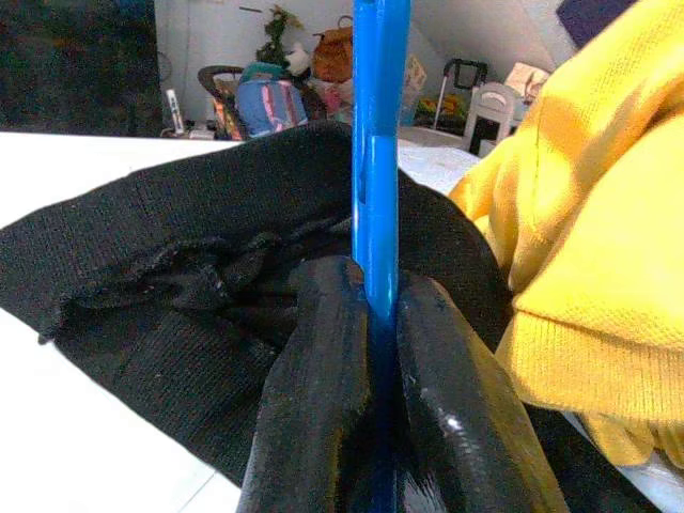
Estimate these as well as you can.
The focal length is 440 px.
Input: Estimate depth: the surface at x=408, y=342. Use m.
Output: 0.069m.
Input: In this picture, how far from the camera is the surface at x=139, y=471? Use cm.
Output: 17.5cm.
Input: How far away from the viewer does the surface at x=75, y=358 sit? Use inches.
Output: 7.1in.
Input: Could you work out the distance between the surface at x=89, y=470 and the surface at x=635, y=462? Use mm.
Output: 248mm.
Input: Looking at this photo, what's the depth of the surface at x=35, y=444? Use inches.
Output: 7.2in.
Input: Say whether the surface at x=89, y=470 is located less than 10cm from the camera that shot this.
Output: Nope.
